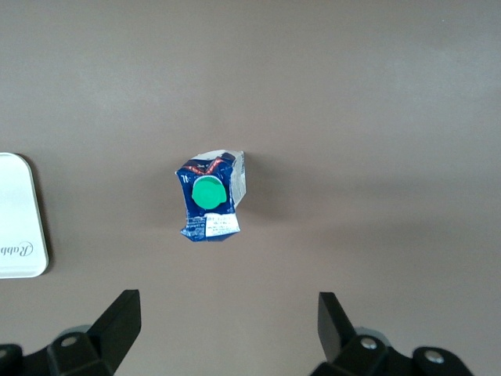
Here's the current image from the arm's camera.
**Question:** What is the distance that the fingertips are from the green cap in cm? Roughly is fine. Answer in a sentence.
**Answer:** The fingertips are 15 centimeters from the green cap.

